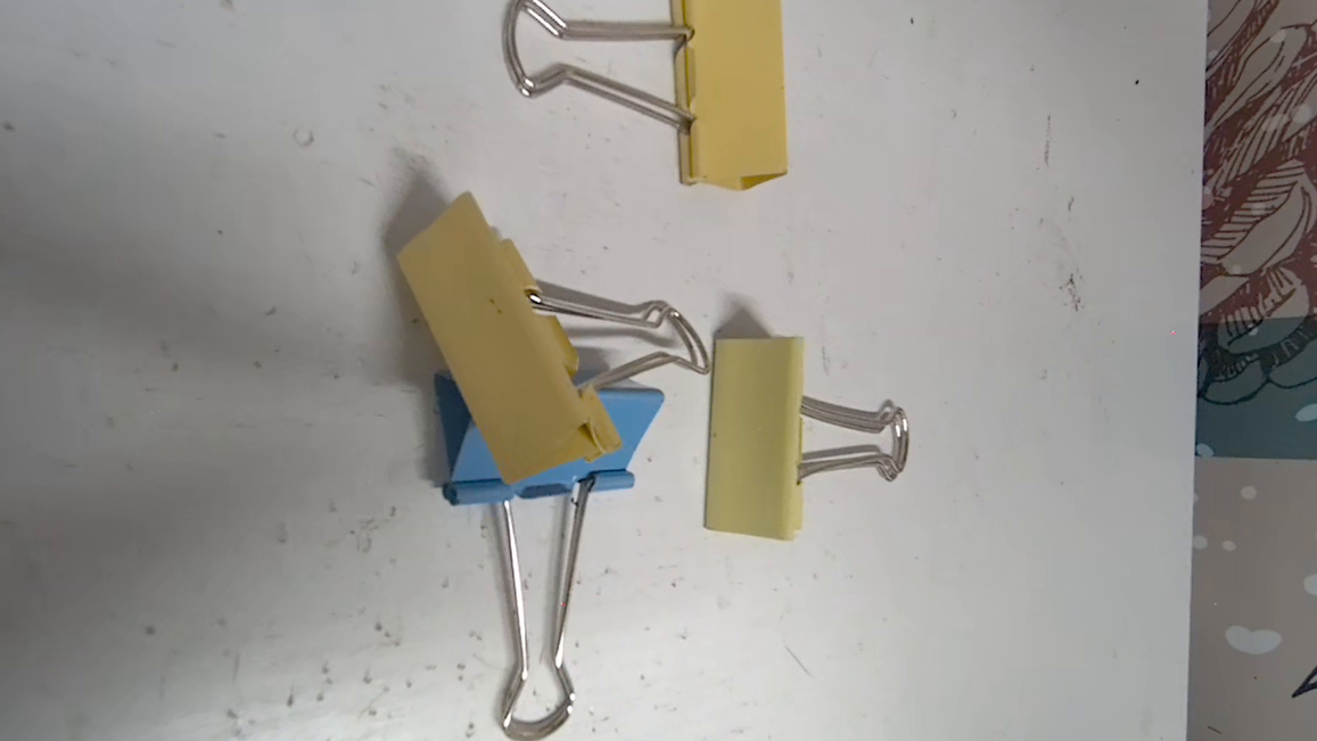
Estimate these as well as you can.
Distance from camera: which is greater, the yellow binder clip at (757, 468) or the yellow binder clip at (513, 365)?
The more distant is the yellow binder clip at (757, 468).
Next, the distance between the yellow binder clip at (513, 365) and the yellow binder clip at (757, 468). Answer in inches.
Roughly 4 inches in a straight line.
